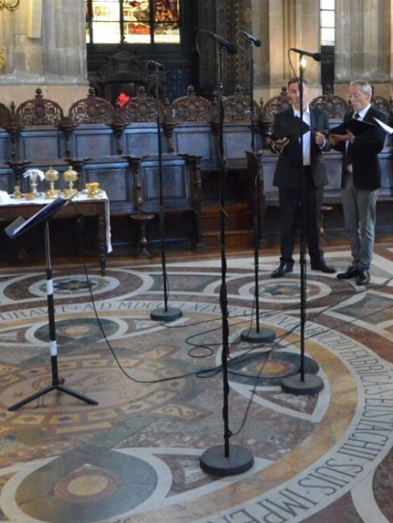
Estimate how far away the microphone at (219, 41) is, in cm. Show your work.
Opposite edges: (197, 34), (238, 49)
Actual size parallel to the image plane ≈ 25.1 cm
Apparent size = sqrt((238 - 197)^2 + (49 - 34)^2) = 44 px
Focal length ≈ 710 px
Distance = focal length * actual size / apparent size = 710 * 25.1 / 44 = 405.0 cm
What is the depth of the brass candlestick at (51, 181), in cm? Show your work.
Opposite edges: (51, 168), (51, 199)
Actual size parallel to the image plane ≈ 34.1 cm
Apparent size = 199 - 168 = 31 px
Distance = focal length * actual size / apparent size = 710 * 34.1 / 31 = 781.0 cm
